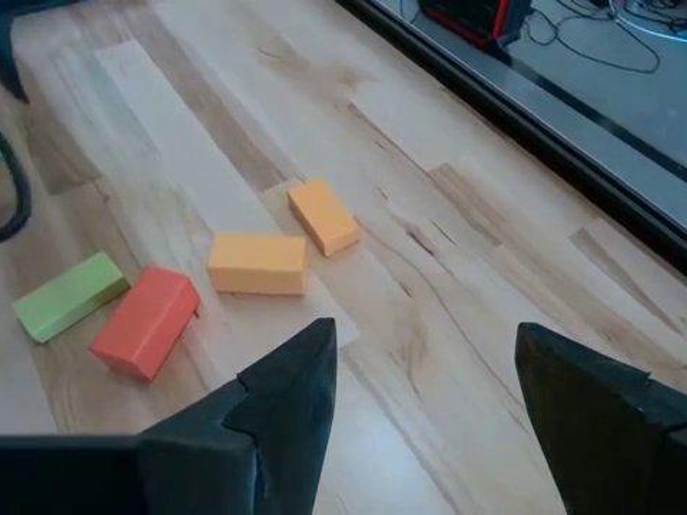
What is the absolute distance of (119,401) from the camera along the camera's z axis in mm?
283

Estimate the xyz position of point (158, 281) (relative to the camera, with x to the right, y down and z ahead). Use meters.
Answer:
(-0.113, 0.015, 0.297)

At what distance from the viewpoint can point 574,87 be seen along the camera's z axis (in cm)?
199.2

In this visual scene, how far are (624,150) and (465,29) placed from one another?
0.966 meters

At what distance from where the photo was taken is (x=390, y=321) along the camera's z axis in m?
0.310

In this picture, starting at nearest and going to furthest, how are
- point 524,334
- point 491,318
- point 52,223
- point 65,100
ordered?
point 524,334, point 491,318, point 52,223, point 65,100

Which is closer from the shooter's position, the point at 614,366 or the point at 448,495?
the point at 614,366

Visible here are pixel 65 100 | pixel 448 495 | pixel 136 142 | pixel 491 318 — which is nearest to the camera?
pixel 448 495

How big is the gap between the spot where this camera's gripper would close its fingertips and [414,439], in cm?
18.0

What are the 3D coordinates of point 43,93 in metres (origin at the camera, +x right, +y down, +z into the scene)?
(-0.277, -0.152, 0.458)

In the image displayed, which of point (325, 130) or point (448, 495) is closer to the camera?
point (448, 495)

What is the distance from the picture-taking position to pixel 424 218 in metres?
0.362

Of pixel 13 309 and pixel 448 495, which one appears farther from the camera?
pixel 13 309

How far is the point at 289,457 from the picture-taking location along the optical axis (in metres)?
0.072

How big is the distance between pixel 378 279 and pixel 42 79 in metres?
0.390

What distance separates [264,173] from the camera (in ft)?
1.288

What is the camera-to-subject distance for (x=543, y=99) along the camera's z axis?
1952 mm

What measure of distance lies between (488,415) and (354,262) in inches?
5.46

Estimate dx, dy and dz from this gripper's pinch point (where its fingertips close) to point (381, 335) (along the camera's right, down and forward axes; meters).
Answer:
(0.004, 0.032, 0.196)

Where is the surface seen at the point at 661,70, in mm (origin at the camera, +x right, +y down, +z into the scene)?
(1519, -894, 2070)

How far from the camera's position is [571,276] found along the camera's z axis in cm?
32.8

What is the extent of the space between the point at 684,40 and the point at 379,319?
111.44 inches

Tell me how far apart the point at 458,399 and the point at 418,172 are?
19.7cm

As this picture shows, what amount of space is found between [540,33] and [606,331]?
2.423 metres

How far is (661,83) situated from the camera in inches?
79.08

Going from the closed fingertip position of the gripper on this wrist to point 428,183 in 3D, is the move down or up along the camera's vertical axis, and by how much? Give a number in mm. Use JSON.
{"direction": "up", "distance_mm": 81}

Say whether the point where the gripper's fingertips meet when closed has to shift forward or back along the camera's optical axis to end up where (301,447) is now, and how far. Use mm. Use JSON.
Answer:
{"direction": "back", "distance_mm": 30}
